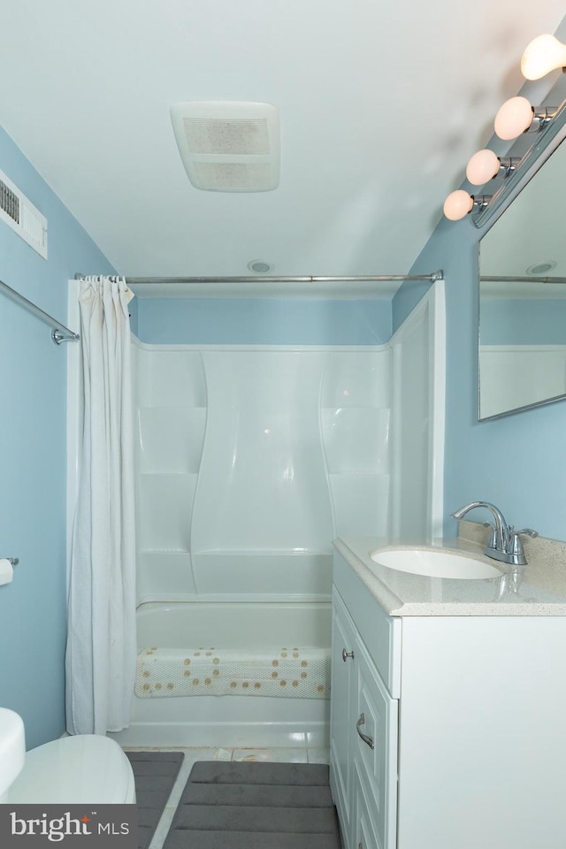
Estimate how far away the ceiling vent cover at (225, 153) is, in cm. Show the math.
Endpoints: (177, 147), (280, 147)
Actual span ~ 32.5 cm
Apparent span = 280 - 177 = 103 px
Focal length ~ 530 px
Depth = focal length * actual span / apparent span = 530 * 32.5 / 103 = 167.2 cm
